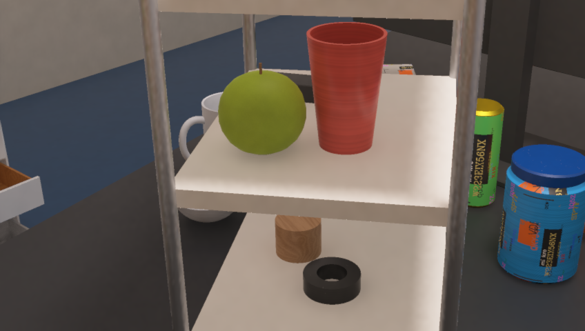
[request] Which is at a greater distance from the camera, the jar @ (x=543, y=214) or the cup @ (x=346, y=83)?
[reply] the jar
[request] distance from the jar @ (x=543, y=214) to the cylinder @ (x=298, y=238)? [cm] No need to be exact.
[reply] approx. 26 cm
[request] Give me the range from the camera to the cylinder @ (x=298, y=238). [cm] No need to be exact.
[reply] approx. 86 cm
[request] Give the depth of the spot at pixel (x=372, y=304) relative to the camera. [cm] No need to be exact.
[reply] approx. 81 cm
